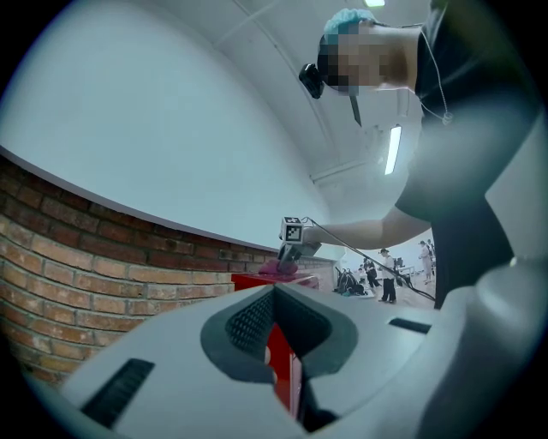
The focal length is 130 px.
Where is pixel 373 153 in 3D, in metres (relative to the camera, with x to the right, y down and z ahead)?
(1.752, -1.177, 1.812)

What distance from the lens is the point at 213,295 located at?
502 mm

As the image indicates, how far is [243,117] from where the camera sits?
0.780 meters

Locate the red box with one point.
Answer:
[280,359]

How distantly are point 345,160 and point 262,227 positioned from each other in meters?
2.291

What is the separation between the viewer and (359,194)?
3.140 m

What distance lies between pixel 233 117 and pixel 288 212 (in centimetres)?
78.8

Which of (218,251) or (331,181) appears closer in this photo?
(218,251)

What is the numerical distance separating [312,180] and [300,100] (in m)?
1.324

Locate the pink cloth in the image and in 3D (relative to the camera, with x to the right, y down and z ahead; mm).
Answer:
(278, 267), at (14, 171, 447)

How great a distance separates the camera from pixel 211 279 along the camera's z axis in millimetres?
516

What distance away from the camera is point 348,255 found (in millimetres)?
2976

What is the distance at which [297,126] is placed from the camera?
1579 millimetres

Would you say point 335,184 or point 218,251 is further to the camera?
point 335,184

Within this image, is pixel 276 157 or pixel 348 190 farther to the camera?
pixel 348 190

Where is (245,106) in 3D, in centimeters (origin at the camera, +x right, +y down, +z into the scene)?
(-23.7, -90.9, 83.4)

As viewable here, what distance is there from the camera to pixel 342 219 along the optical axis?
322.5cm

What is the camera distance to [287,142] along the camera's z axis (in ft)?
5.023

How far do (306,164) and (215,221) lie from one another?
2.192 metres
